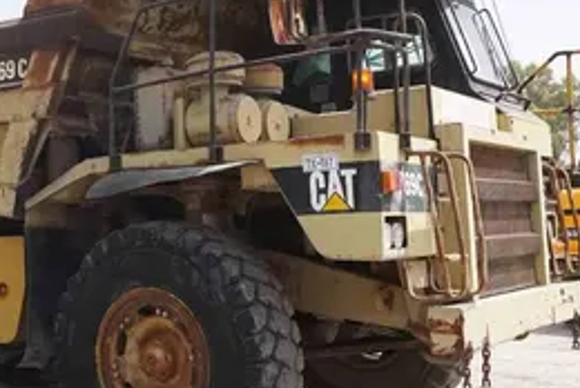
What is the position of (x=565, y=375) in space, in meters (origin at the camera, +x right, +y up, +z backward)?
(2.35, -1.56, -9.16)

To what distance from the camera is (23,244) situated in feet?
19.5

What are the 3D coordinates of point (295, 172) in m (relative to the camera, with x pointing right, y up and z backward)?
(0.02, 0.10, -4.85)

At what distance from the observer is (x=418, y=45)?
6298mm

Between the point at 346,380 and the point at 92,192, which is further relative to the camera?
the point at 346,380

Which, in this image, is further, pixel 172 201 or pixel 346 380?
pixel 346 380

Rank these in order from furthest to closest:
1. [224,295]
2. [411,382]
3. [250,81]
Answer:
[411,382] → [250,81] → [224,295]

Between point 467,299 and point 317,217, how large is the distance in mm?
821

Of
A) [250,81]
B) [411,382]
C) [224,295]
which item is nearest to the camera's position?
[224,295]

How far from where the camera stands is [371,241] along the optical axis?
15.1 ft

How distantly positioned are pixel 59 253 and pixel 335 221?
198 centimetres

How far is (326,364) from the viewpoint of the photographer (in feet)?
23.1

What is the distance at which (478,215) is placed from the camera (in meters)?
5.22

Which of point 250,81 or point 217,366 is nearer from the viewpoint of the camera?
point 217,366

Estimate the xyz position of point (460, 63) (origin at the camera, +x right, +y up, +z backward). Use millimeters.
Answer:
(1044, 812, -6322)

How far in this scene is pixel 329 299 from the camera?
17.7 feet

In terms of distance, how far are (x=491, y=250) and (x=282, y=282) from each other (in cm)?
114

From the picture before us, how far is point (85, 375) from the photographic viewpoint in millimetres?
5160

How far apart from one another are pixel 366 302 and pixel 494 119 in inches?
59.1

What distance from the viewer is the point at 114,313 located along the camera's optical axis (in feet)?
16.8

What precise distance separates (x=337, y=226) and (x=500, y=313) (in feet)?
3.54

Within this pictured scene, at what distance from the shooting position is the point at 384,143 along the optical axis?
4718 mm

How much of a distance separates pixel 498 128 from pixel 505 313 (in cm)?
128
